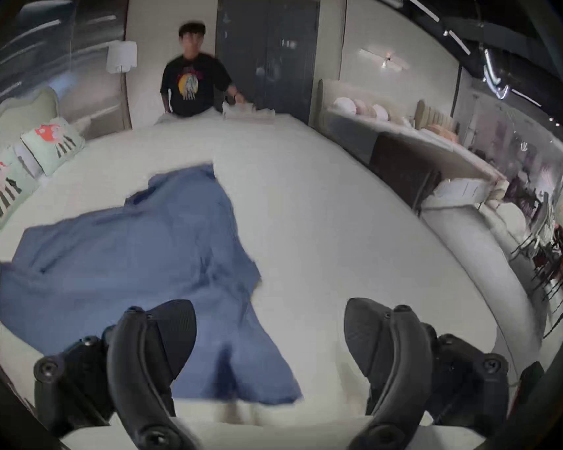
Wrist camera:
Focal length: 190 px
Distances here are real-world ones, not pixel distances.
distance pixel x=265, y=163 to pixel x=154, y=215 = 12.2 inches
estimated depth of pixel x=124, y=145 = 24.4 inches
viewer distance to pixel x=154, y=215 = 10.9 inches
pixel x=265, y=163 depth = 18.9 inches
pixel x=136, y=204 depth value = 11.8 inches
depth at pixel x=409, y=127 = 93.5 inches
